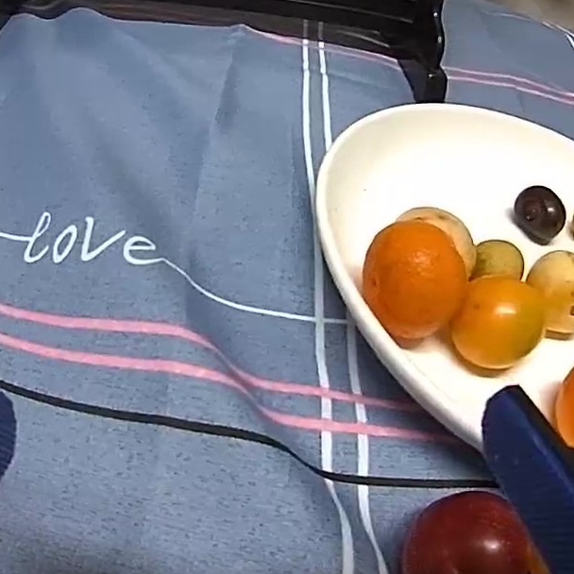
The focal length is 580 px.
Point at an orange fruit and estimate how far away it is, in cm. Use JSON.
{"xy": [412, 269], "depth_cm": 20.4}
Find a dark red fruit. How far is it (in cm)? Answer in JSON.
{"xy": [464, 564], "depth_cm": 14.0}
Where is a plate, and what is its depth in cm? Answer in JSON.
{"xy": [459, 159], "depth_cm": 32.7}
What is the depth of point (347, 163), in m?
0.28
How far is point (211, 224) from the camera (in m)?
0.27
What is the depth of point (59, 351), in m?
0.21
